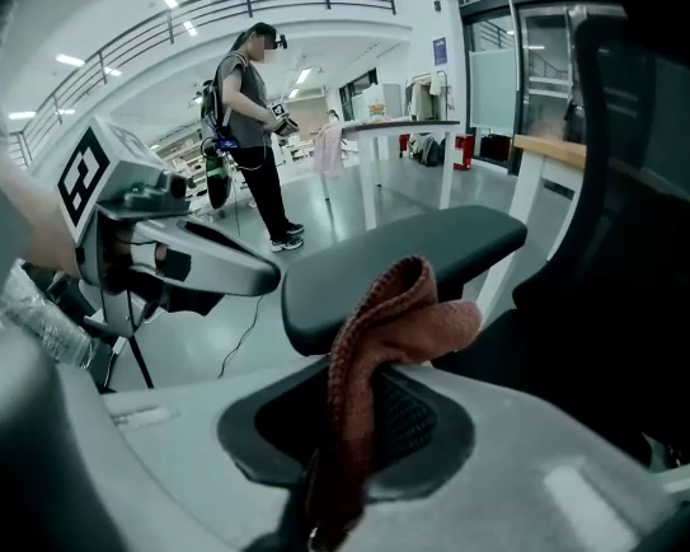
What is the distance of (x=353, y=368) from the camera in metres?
0.089

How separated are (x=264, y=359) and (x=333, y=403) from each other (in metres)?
0.905

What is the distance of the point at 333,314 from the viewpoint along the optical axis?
0.120m

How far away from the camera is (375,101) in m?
2.967

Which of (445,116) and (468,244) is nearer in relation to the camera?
(468,244)

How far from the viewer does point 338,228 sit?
1593 mm

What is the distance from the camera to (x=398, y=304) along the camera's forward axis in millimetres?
88

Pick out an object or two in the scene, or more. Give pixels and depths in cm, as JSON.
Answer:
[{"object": "reddish cloth", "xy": [381, 317], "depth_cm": 8.8}]

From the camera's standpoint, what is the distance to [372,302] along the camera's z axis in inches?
3.59

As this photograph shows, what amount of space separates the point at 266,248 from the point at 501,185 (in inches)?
106.49

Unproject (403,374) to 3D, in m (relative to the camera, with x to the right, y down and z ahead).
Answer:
(0.026, 0.045, 0.081)

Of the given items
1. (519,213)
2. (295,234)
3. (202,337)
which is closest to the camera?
(519,213)

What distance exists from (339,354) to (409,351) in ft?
0.115

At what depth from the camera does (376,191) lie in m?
2.071

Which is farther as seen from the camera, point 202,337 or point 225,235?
point 202,337

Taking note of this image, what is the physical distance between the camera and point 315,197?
225.1cm

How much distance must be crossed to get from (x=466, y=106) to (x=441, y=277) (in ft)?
12.044

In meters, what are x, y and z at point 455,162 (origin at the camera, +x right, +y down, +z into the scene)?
(1.596, -1.637, 2.274)
